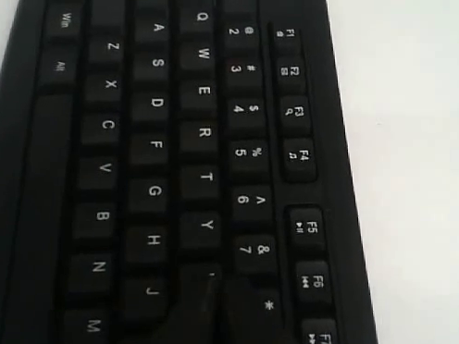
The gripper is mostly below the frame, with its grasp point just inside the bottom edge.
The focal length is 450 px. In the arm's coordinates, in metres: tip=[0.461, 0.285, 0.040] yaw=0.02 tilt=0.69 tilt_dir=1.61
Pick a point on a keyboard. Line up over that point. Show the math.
Keyboard: pixel (164, 152)
Where the gripper would land: (216, 335)
Gap right in the image ≈ -0.021 m
Gap up in the image ≈ 0.066 m
Image right, in the arm's axes = (cos(yaw), sin(yaw)) = (cos(0.02), sin(0.02)) = (1.000, 0.020)
Image up, in the arm's axes = (-sin(yaw), cos(yaw)) = (-0.020, 1.000)
Move = gap right × image right + gap up × image up = -0.021 × (1.000, 0.020) + 0.066 × (-0.020, 1.000) = (-0.022, 0.066) m
Target = tip + move = (0.461, 0.285) + (-0.022, 0.066) = (0.439, 0.351) m
Length of the move = √((-0.022)² + 0.066²) = 0.070 m
Lined up to begin with (within 0.02 m)? 0.070 ≥ 0.02, so no
